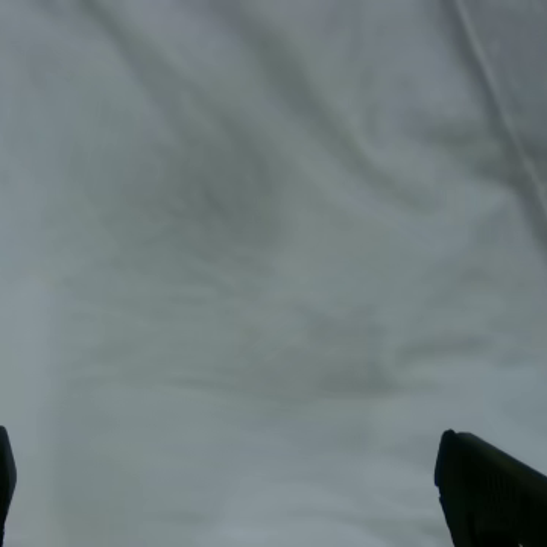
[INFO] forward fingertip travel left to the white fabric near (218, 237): 0.124 m
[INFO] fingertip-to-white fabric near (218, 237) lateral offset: 0.008 m left
